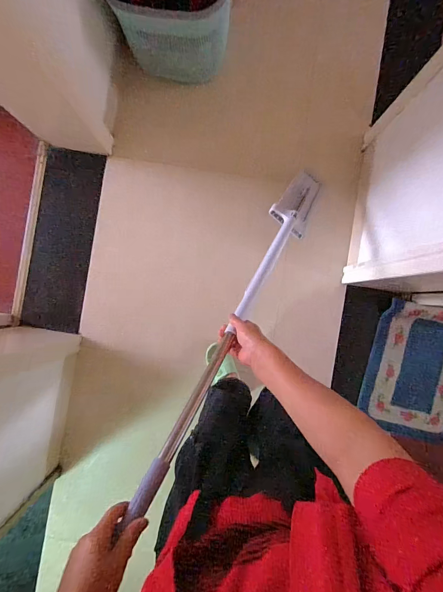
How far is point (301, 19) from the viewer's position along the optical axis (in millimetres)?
1299

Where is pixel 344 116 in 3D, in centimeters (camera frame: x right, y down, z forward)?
(50.5, -73.6, 129.4)

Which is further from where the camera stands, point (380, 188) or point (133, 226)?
point (133, 226)

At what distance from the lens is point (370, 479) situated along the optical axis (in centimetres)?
31.0

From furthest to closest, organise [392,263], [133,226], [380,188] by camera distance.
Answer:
[133,226] → [380,188] → [392,263]

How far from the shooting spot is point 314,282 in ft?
4.17

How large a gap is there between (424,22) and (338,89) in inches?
17.47

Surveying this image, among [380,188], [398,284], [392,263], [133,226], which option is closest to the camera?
[392,263]

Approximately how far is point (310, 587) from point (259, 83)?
1.59 meters

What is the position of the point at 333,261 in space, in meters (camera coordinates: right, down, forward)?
(0.443, -0.136, 1.253)

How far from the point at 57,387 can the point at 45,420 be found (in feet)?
0.38

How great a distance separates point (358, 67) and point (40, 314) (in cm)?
164.9

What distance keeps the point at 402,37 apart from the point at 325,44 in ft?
1.23

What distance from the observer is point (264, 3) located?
131.9 cm

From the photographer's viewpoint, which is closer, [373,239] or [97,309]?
[373,239]

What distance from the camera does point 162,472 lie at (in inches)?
17.61

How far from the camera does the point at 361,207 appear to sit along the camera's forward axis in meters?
1.21

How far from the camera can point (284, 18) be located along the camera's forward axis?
51.71 inches

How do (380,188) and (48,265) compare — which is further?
(48,265)

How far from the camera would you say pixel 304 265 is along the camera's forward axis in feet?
4.20

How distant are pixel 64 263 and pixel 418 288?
1.43 m

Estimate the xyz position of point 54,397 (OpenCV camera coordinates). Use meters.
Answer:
(-0.618, 0.375, 1.167)

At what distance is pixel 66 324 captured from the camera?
144.2 centimetres
